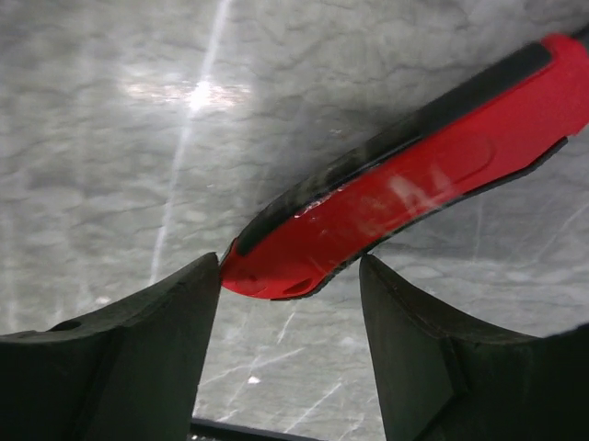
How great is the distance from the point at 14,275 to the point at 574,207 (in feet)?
0.927

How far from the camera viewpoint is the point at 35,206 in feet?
0.568

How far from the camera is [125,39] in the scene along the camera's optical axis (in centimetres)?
12.0

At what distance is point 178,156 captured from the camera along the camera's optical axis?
0.473 feet

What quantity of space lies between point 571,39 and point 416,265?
0.315 feet

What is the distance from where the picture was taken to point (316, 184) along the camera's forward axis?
12.1cm

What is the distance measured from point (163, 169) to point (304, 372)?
15.0 centimetres

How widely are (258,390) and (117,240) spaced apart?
14.1 cm

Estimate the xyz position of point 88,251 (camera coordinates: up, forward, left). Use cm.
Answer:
(-1.7, 18.7, 11.1)

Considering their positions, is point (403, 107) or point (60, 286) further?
point (60, 286)

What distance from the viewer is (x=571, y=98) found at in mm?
94

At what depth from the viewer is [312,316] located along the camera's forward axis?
190mm

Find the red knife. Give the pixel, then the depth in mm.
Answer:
(414, 175), 107 mm

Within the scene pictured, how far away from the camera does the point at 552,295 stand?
157 millimetres

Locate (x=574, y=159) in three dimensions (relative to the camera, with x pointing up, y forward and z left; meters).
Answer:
(0.020, 0.121, -0.092)

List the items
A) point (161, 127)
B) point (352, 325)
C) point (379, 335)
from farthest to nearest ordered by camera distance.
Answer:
1. point (352, 325)
2. point (161, 127)
3. point (379, 335)

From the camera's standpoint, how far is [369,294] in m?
0.131

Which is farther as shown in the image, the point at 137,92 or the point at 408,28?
the point at 137,92
